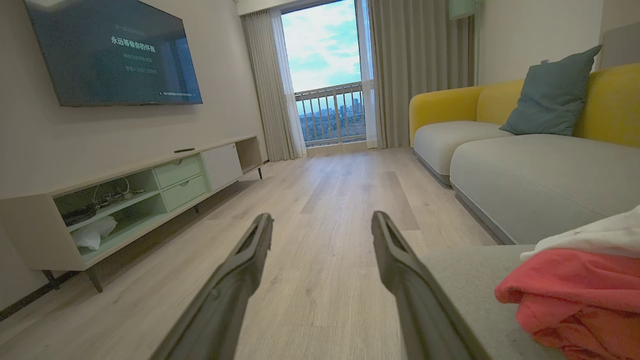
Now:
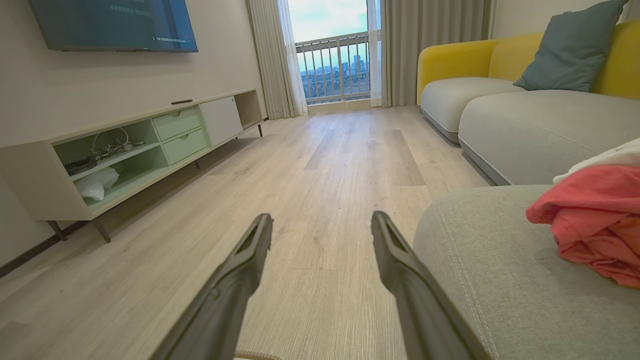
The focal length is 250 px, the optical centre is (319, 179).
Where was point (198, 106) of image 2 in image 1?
[199, 154]
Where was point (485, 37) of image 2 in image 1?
[471, 83]
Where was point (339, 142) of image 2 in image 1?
[336, 185]
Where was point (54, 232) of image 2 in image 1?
[47, 280]
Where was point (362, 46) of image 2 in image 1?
[356, 94]
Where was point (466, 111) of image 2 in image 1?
[455, 157]
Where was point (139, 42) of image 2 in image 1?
[147, 96]
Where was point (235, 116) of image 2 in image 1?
[236, 161]
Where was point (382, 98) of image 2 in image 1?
[377, 140]
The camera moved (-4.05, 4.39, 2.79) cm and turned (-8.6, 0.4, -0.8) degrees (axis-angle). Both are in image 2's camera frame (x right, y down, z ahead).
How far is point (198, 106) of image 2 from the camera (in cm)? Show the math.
Same point in image 1: (199, 154)
Lens distortion: small
Corrected for the turn = (199, 154) rotated by (8.6, -0.4, 0.8) degrees = (194, 113)
Parallax in y = 113 - 106 = 7 px, too small to triangulate
Depth by eye ≈ 171.0 cm
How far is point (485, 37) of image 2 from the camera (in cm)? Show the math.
Same point in image 1: (471, 83)
Lens distortion: small
Corrected for the turn = (471, 83) rotated by (8.6, -0.4, 0.8) degrees = (481, 40)
Parallax in x = 481 - 485 = -4 px, too small to triangulate
Depth by eye ≈ 315.5 cm
